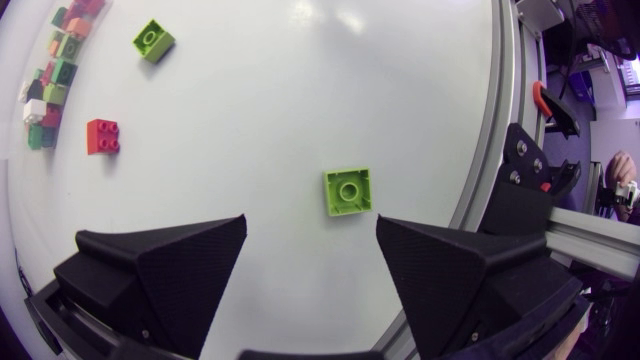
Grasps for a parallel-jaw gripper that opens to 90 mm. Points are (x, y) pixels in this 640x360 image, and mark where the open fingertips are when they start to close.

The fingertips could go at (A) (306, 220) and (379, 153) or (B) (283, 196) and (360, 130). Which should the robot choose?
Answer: A

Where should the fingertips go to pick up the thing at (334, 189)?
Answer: [[309, 193], [378, 183]]

